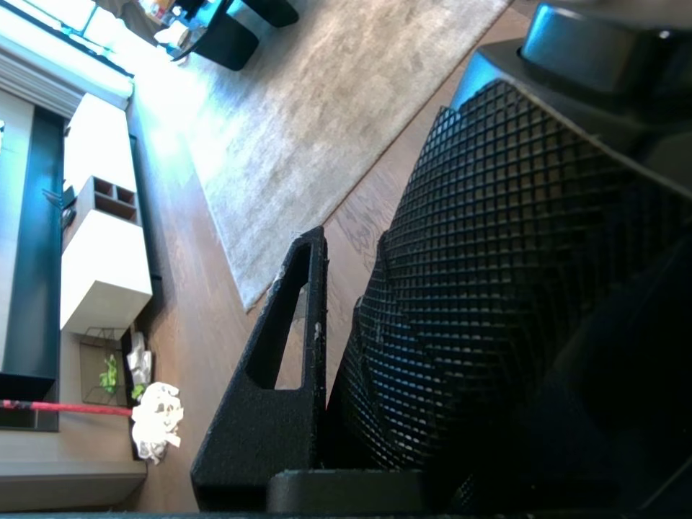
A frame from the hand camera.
measured depth of the spot at pixel 89,394: 7.5 feet
closer to viewer the spot at pixel 134,396 vs the spot at pixel 342,89: The spot at pixel 342,89
the spot at pixel 180,161 camera range: 9.8 feet
Euclidean the spot at pixel 342,89–the spot at pixel 340,263: 2.7 feet
measured distance the spot at pixel 50,309 to the spot at pixel 180,161: 3.8 feet
